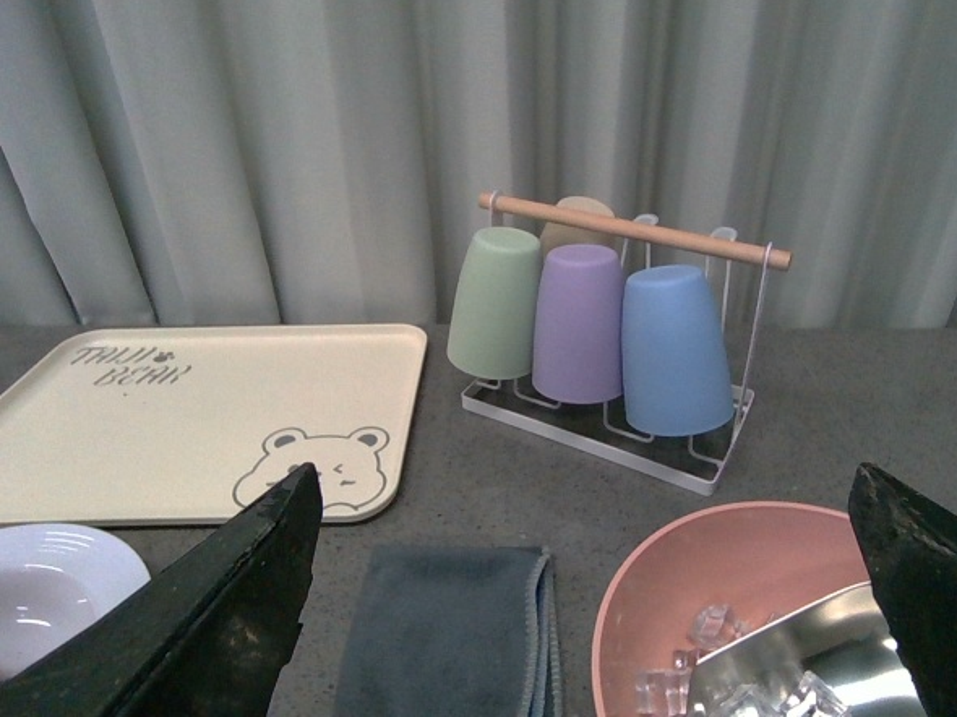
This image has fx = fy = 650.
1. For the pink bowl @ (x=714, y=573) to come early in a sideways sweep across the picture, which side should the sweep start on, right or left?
Right
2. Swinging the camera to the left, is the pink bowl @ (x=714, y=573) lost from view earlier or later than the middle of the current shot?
Earlier
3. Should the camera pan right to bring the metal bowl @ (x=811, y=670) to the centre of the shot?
Yes
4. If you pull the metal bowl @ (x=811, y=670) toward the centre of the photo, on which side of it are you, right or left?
Left
